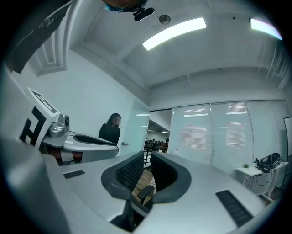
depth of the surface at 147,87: 269 centimeters
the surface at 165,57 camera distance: 153 centimeters
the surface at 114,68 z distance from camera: 171 centimeters
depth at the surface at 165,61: 166 centimeters
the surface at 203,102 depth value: 149 centimeters
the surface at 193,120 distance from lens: 155 centimeters
